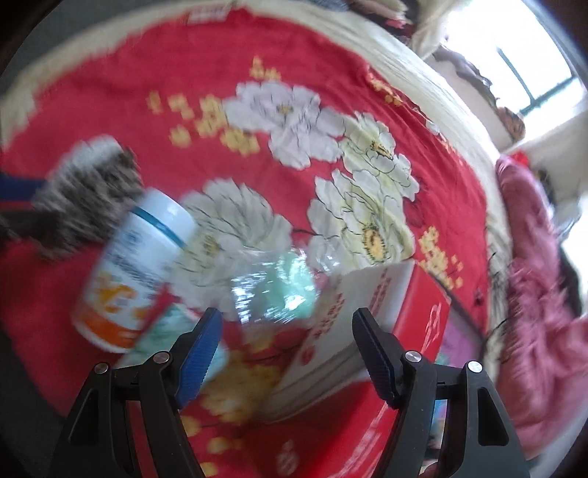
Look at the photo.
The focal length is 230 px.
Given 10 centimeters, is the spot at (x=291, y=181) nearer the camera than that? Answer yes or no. No
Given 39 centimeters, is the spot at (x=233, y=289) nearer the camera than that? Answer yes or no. Yes
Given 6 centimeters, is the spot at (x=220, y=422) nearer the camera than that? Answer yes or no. No
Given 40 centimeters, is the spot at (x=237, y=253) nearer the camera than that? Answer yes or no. Yes
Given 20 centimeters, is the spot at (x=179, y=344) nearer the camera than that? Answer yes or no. Yes
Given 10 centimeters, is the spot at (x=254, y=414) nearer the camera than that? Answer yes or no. No
